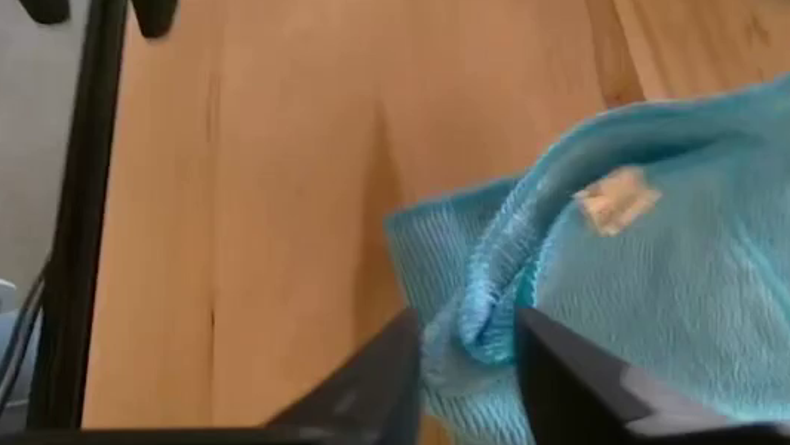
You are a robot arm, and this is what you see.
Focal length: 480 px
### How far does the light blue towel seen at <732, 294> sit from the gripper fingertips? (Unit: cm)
About 10.3 centimeters

